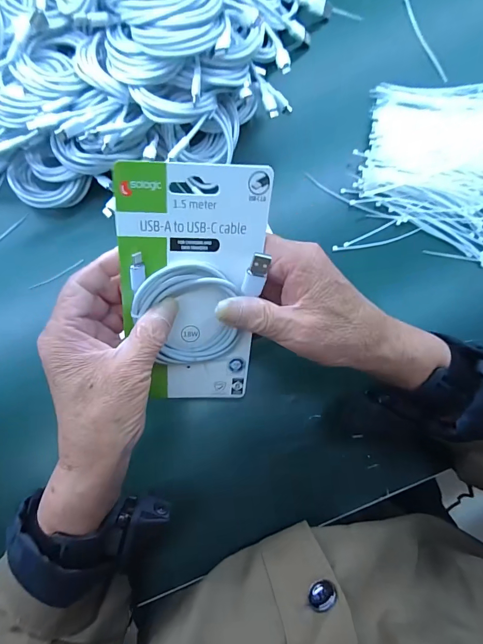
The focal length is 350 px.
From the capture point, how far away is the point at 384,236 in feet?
1.314

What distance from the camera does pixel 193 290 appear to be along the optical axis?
0.266 metres

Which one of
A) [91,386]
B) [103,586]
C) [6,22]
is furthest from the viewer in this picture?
[6,22]

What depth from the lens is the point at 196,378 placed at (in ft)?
0.963

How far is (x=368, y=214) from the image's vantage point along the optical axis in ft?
1.329

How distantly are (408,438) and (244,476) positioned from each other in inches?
6.31

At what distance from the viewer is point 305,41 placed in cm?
44.2

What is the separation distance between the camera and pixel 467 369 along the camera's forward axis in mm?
270

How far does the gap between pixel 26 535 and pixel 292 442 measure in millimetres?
247

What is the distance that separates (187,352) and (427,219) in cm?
29.2

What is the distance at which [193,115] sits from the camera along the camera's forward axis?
1.123 ft

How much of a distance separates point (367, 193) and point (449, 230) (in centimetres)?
9.0

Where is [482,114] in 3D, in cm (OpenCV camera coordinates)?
(24.2, -20.8, 42.0)

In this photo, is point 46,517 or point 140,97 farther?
point 140,97

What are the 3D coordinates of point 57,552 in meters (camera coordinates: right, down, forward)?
(-0.123, 0.154, 0.208)

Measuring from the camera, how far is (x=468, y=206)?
1.317 ft

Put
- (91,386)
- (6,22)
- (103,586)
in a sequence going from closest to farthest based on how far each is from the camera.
(91,386)
(103,586)
(6,22)

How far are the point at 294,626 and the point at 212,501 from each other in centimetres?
13.8

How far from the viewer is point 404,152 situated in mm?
403

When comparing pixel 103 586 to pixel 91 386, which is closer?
pixel 91 386

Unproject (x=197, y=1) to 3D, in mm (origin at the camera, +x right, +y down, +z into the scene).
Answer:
(-41, -265, 322)

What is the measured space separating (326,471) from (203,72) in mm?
391
